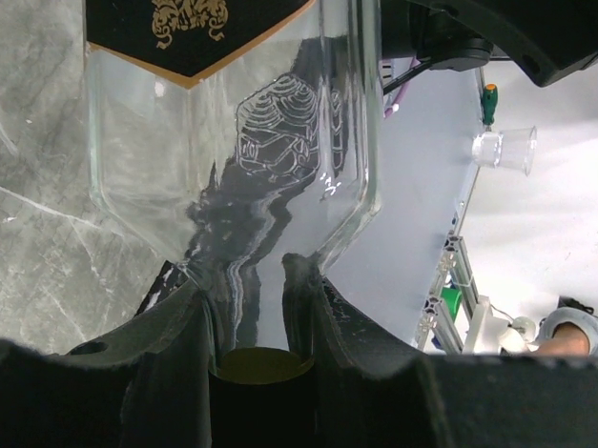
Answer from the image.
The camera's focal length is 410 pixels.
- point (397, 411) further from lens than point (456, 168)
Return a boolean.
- false
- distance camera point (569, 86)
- 89.5 cm
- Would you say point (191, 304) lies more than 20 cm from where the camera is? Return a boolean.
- false
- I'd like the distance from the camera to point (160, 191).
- 11.4 cm
